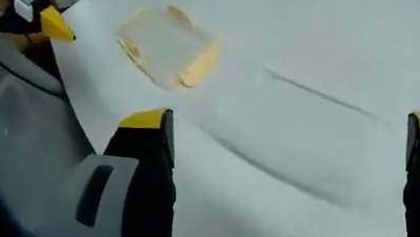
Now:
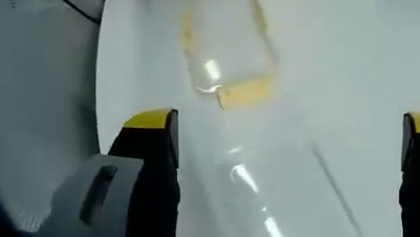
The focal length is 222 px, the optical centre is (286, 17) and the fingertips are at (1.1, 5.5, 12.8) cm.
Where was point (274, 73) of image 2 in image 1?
[216, 46]
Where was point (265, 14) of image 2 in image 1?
[186, 13]
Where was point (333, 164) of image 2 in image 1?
[297, 77]
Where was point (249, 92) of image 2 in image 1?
[203, 65]
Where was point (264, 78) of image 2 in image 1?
[207, 51]
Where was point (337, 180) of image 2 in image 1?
[310, 86]
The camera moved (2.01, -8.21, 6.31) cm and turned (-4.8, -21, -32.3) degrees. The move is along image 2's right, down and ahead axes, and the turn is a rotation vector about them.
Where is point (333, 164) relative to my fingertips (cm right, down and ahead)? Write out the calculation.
In image 1: (297, 77)
Lens distortion: too large to triangulate
Depth by eye ≈ 19.4 cm
Right of the camera ≈ 4.9 cm
Down from the camera ≈ 15.5 cm
From the fingertips = (right, down, depth) - fingertips = (4.9, 15.5, 19.4) - (1.1, 5.5, 12.8) = (3.8, 10.0, 6.6) cm
Between the fingers? no
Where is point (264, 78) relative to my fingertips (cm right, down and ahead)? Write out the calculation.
In image 1: (207, 51)
Lens distortion: small
Without the rotation = (207, 51) rotated by (4.8, 21, 32.3) degrees = (287, 9)
Shift in y = 9 - 78 = -69 px
Pixels from centre = 9 - 17 = -8 px
Depth = (focal length × move down - pixels from centre × move ahead) / shift = (222 × (-8.21) - (-8) × 6.31) / (-69) = (-1822.62 - (-50.48)) / (-69) = -1772.14 / (-69) = 25.7 cm
Right of the camera ≈ -2.7 cm
Down from the camera ≈ 7.2 cm
From the fingertips = (right, down, depth) - fingertips = (-2.7, 7.2, 25.7) - (1.1, 5.5, 12.8) = (-3.8, 1.7, 12.9) cm
Between the fingers? no
